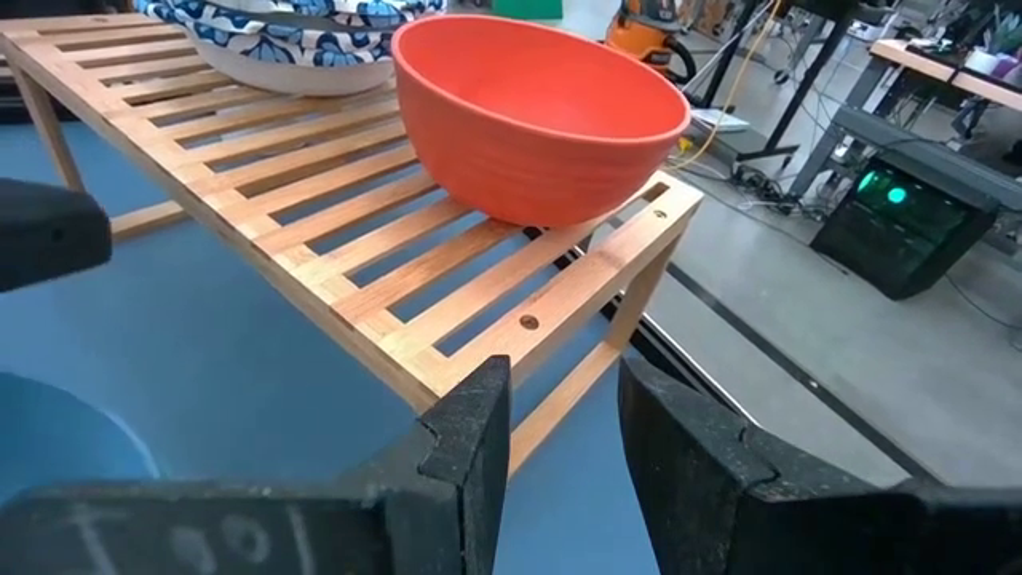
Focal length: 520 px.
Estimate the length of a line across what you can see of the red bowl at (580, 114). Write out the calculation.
Physical size ≈ 12.6 cm
Edges: (398, 83), (658, 165)
Size in the image = √((658 − 398)² + (165 − 83)²) = 273 px
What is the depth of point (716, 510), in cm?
6.7
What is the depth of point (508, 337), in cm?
22.0
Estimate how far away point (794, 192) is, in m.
2.909
